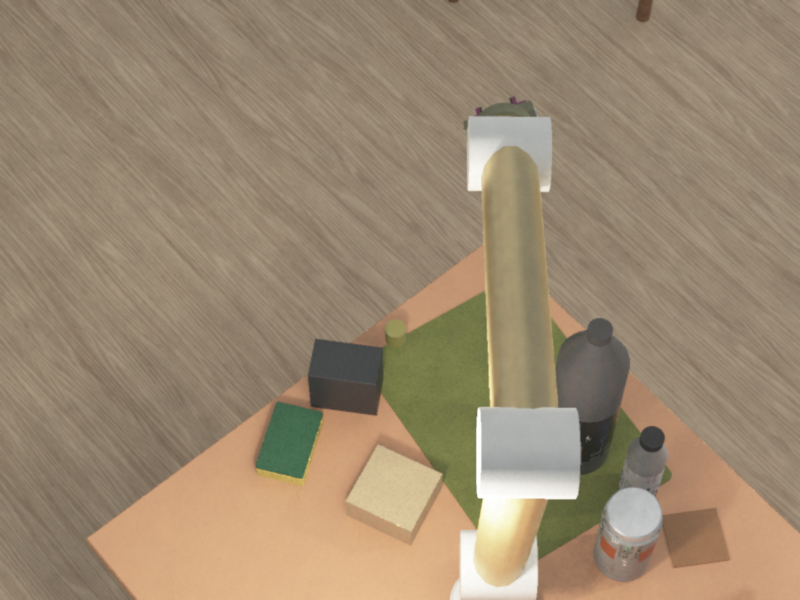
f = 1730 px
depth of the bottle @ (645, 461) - 2.13 metres
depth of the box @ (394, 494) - 2.20 metres
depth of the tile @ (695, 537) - 2.22 metres
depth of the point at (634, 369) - 3.04 metres
